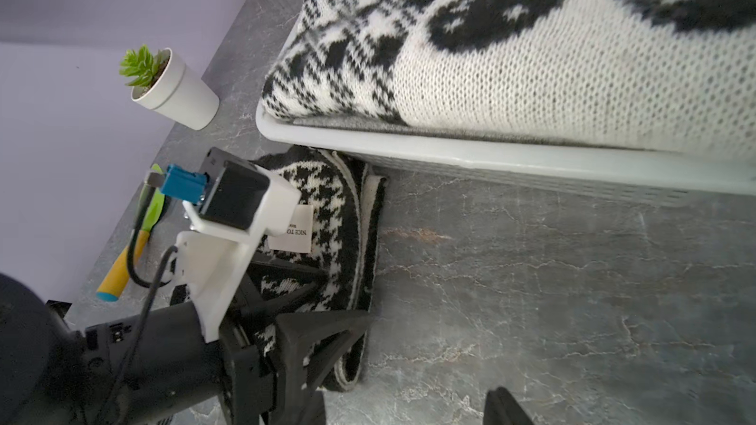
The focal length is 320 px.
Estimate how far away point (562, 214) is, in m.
0.235
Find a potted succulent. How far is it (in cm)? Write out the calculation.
Pixel: (172, 90)
Opposite edges: (157, 111), (181, 59)
Size in pixels = sqrt((181 - 157)**2 + (111 - 59)**2) = 57 px
Actual size ~ 8.0 cm
Depth = focal length * actual size / size in pixels = 320 * 8.0 / 57 = 44.9 cm
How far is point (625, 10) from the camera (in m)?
0.120
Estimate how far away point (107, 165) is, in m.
0.543
